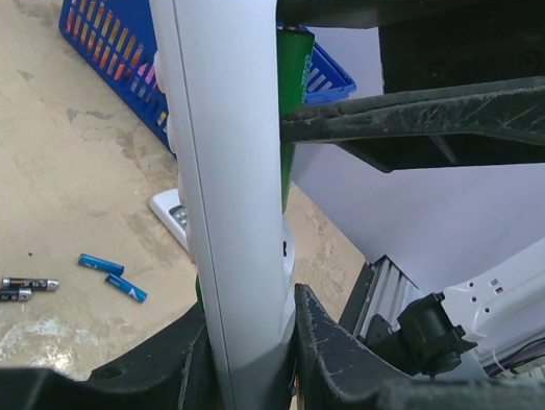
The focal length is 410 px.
the point at (432, 176) camera distance (millimeters) = 736
the white remote control located at (224, 178) z-depth (millimeters) = 72
the point at (370, 190)/the point at (449, 63) farther from lens = point at (370, 190)
true distance the point at (194, 71) to the white remote control located at (224, 178) (millimeters) = 18
the point at (88, 216) observed depth (millimeters) = 439
depth at the point at (194, 71) (millimeters) = 65
3D dist the point at (88, 216) to the point at (370, 190) (millimeters) = 523
farther one between the point at (248, 56) and the point at (73, 46) = point at (73, 46)
